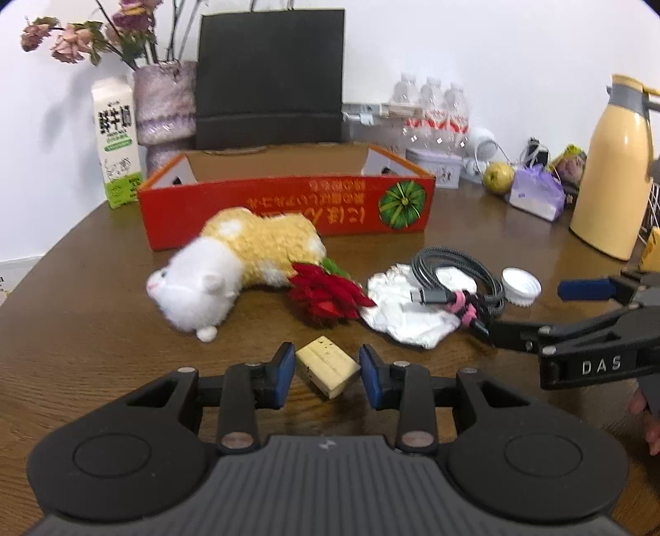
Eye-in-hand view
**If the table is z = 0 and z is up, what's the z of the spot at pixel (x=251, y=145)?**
7 centimetres

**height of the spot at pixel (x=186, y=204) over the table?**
5 centimetres

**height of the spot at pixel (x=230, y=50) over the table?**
25 centimetres

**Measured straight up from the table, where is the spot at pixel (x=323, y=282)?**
4 centimetres

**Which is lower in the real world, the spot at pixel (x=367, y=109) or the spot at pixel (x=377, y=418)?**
the spot at pixel (x=377, y=418)

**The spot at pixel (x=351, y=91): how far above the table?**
17 centimetres

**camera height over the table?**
15 centimetres

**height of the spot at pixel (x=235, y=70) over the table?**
21 centimetres

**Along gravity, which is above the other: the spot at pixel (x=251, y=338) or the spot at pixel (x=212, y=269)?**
the spot at pixel (x=212, y=269)

